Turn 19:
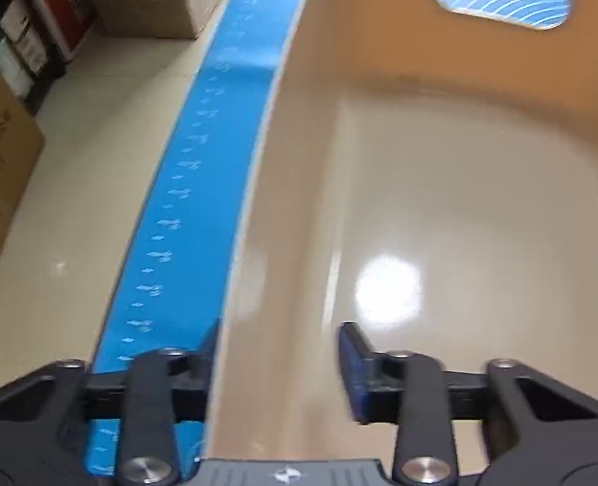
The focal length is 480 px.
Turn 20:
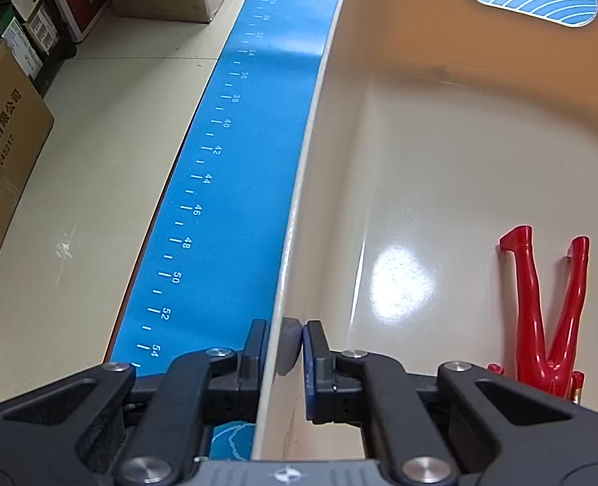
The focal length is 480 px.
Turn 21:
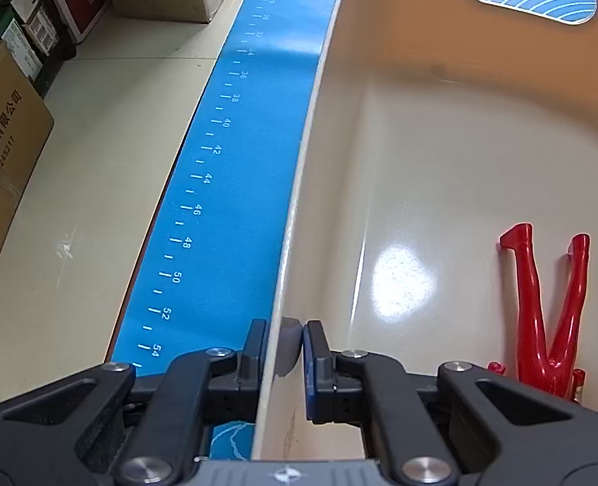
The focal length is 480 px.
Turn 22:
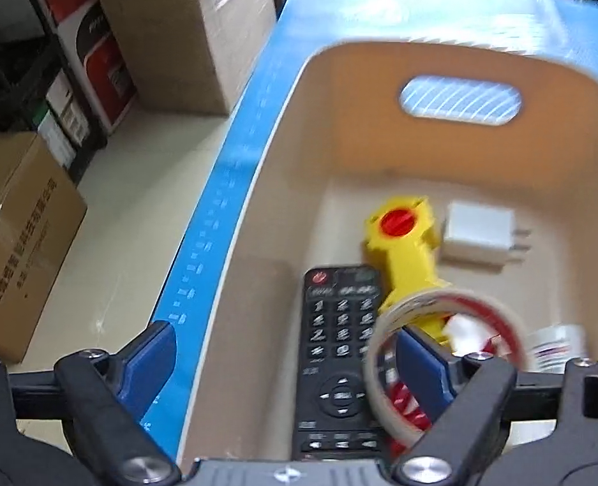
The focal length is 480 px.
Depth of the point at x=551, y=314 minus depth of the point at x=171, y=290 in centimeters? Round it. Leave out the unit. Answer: -5
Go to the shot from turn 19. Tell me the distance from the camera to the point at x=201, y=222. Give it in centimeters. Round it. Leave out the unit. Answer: 26
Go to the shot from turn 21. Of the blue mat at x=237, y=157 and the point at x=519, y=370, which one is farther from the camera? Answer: blue mat at x=237, y=157
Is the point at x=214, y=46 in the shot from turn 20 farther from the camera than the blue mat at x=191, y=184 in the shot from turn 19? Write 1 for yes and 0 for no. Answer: 1
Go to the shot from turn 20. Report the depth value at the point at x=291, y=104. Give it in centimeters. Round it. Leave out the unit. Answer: 28
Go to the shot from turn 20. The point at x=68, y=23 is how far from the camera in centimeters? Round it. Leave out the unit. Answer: 85
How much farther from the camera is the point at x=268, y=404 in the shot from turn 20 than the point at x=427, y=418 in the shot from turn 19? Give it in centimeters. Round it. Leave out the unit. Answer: 3
